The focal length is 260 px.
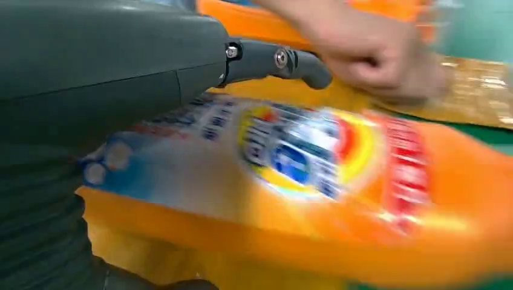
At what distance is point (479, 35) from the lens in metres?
0.351

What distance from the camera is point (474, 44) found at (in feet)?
1.103

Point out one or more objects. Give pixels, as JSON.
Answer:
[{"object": "bottle", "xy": [315, 158]}]
